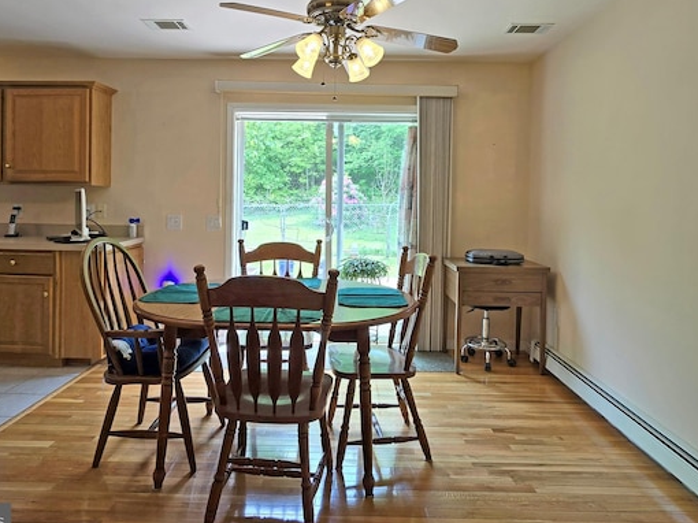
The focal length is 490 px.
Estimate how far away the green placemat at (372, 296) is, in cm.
237.5
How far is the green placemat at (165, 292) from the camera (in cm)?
239.0
